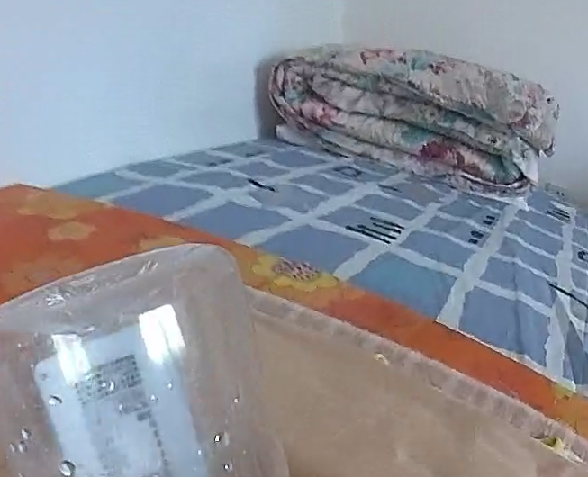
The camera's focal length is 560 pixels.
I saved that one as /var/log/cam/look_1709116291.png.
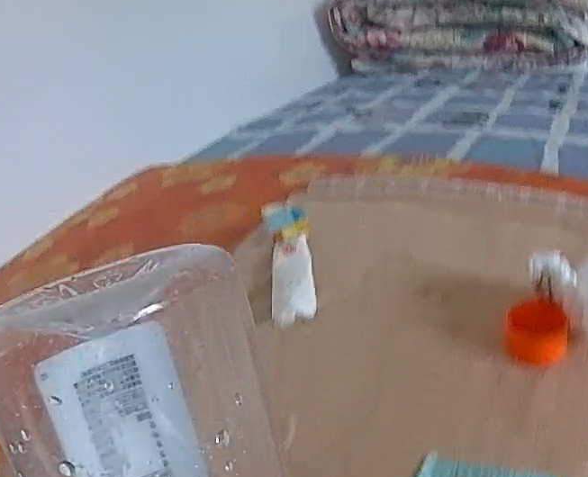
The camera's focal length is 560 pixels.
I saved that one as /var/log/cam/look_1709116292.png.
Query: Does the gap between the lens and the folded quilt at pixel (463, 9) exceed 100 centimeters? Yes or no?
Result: Yes.
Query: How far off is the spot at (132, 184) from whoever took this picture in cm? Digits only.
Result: 101.7
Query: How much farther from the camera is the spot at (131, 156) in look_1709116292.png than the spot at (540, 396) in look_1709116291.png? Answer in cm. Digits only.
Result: 58.8
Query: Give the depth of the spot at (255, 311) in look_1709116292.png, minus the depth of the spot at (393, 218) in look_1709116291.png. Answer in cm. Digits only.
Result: -55.5
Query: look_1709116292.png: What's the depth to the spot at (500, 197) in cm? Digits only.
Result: 57.5
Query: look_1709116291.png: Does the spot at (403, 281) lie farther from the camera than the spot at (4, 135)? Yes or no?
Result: No.
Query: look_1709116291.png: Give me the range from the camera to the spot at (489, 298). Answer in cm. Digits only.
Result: 75.6
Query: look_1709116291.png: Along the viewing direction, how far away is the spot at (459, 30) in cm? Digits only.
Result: 170.2
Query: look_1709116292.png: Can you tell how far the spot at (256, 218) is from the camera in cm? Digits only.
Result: 70.4
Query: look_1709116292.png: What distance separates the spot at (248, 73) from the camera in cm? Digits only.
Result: 136.2
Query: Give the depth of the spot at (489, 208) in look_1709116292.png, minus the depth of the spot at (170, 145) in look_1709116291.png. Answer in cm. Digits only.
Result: -72.1
